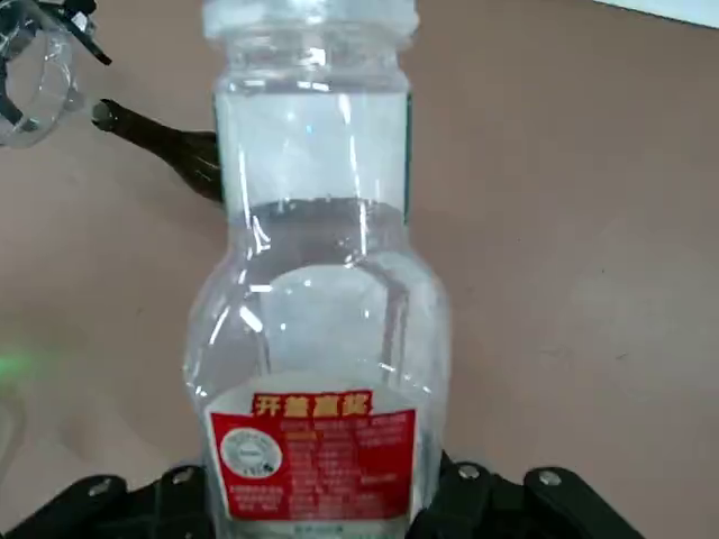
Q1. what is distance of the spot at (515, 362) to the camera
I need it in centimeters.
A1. 54.2 cm, roughly.

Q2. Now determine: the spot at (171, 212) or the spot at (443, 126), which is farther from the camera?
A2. The spot at (171, 212), it's more distant.

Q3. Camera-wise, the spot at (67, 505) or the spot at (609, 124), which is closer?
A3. Going with the spot at (67, 505).

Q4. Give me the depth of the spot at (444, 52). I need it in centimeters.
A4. 60.1 cm, roughly.

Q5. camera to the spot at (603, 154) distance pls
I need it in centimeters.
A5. 52.8 cm or so.

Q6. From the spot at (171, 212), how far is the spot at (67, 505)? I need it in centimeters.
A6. That's roughly 69.0 cm.

